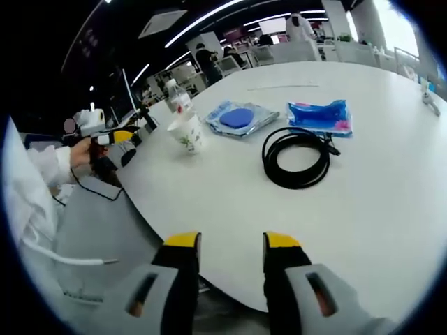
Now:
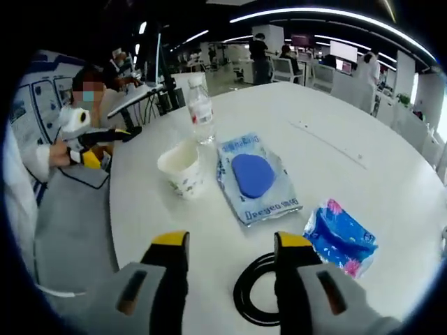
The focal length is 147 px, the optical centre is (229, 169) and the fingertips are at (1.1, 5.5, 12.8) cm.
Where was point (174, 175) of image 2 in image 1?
[183, 127]
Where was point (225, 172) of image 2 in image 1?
[217, 126]
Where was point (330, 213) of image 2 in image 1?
[299, 105]
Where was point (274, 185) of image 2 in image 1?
[255, 115]
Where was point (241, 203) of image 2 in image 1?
[237, 130]
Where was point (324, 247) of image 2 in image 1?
[309, 125]
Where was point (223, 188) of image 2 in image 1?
[221, 132]
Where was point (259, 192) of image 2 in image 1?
[247, 122]
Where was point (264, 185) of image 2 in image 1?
[248, 118]
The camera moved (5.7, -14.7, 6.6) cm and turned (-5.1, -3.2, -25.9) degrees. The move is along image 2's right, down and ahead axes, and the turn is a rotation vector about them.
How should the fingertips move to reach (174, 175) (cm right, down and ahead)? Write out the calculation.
Same point in image 1: (183, 127)
Lens distortion: too large to triangulate
Estimated depth ≈ 20.7 cm
Right of the camera ≈ -8.2 cm
Down from the camera ≈ 0.9 cm
Offset = (right, down, depth) - fingertips = (-8.2, 0.9, 20.7) - (1.1, 5.5, 12.8) = (-9.3, -4.6, 7.9) cm
Between the fingers? no
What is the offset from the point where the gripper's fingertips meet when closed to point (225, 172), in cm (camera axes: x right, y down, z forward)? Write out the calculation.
Same point in image 1: (217, 126)
Lens distortion: small
With the camera's turn undone = (217, 126) rotated by (5.1, 3.2, 25.9) degrees = (248, 113)
Parallax in y = 113 - 172 = -59 px
Pixels from centre = 113 - 169 = -56 px
Depth = (focal length · move down - pixels from centre · move ahead) / parallax = (147 · (-14.7) - (-56) · 6.6) / (-59) = (-2160.9 - (-369.6)) / (-59) = -1791.3 / (-59) = 30.4 cm
Right of the camera = (x - centre x) · depth / focal length = (225 - 229) · 30.4 / 147 = -0.8 cm
Down from the camera = (y - centre y) · depth / focal length = (172 - 169) · 30.4 / 147 = 0.6 cm
Offset = (right, down, depth) - fingertips = (-0.8, 0.6, 30.4) - (1.1, 5.5, 12.8) = (-1.9, -4.9, 17.6) cm
Between the fingers? no
